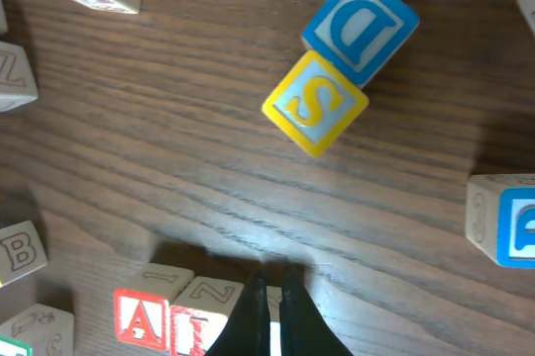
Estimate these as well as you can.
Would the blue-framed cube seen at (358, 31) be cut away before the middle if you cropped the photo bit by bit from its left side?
no
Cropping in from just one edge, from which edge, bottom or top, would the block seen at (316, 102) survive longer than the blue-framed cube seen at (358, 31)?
top
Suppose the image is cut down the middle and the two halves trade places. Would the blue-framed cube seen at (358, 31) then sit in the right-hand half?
no
